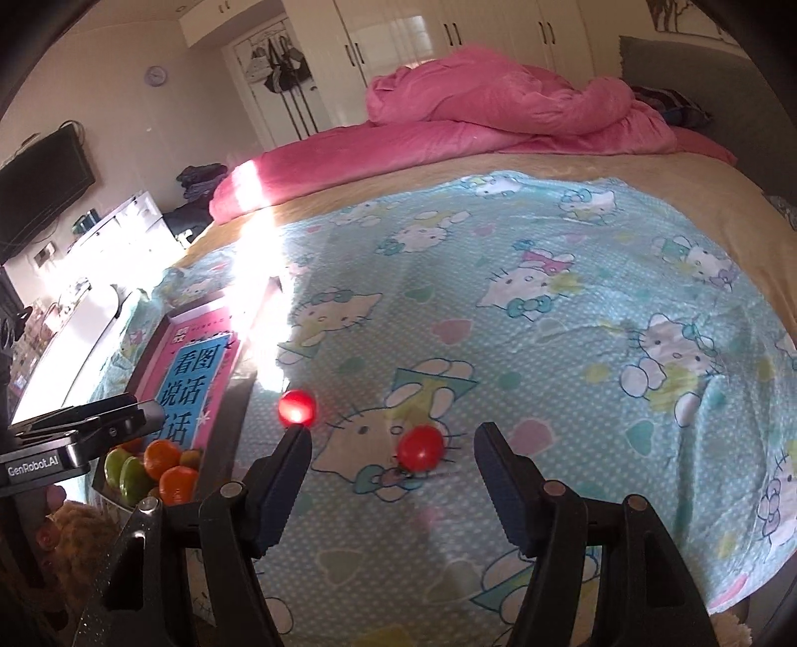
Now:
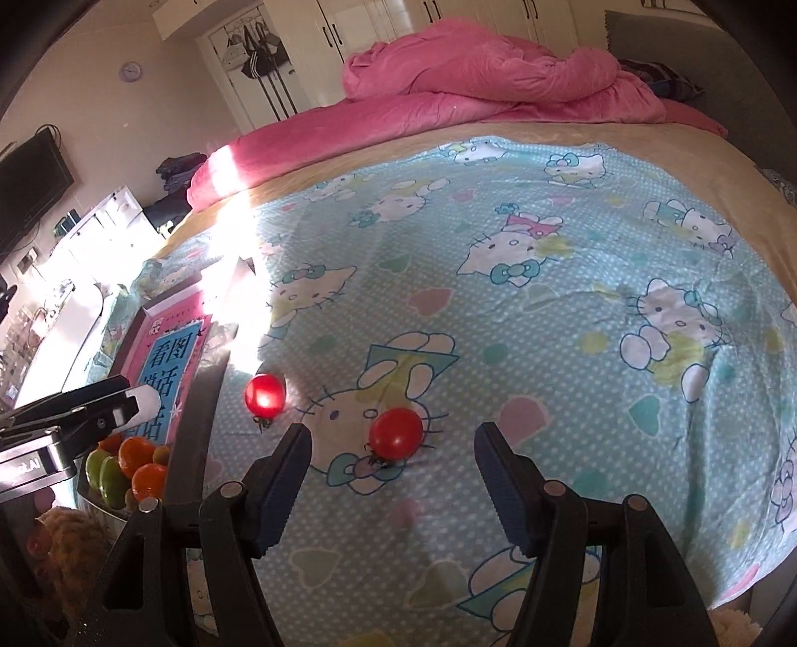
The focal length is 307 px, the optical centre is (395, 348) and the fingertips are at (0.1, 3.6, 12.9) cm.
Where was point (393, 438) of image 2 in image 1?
[417, 451]
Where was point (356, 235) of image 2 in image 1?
[382, 263]
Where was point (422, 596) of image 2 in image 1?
[439, 592]
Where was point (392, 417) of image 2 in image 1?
[416, 434]
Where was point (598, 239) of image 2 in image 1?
[606, 276]
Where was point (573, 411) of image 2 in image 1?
[576, 433]
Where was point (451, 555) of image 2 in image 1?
[466, 555]
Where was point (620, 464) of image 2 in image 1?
[615, 479]
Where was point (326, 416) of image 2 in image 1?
[355, 431]
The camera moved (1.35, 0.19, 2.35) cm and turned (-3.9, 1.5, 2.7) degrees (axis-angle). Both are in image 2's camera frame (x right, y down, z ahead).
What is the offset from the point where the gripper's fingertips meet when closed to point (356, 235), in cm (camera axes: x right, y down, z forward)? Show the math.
Same point in image 1: (382, 263)
Lens distortion: too large to triangulate
Estimated depth ≈ 33.1 cm
Right of the camera ≈ -4.4 cm
Down from the camera ≈ -12.9 cm
From the fingertips = (right, down, depth) − fingertips = (-4.4, -12.9, 33.1) − (0.1, 3.6, 12.9) = (-4.5, -16.5, 20.2) cm
If I closed now, would that point be between the fingertips? no
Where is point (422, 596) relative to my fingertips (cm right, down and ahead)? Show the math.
Same point in image 1: (439, 592)
Lens distortion: significant, but it mostly cancels in the depth
With the camera's turn undone = (439, 592) rotated by (3.9, -1.5, -2.7) degrees = (439, 557)
Shift in y = 557 − 596 = -39 px
Pixels from centre = 557 − 348 = 209 px
Depth = (focal length × move down − pixels from centre × move ahead) / shift = (307 × 0.19 − 209 × 2.35) / (-39) = (58.33 − 491.15) / (-39) = -432.82 / (-39) = 11.1 cm
Right of the camera ≈ 1.3 cm
Down from the camera ≈ 12.0 cm
From the fingertips = (right, down, depth) − fingertips = (1.3, 12.0, 11.1) − (0.1, 3.6, 12.9) = (1.2, 8.4, -1.8) cm
If I closed now, would that point be between the fingertips? no
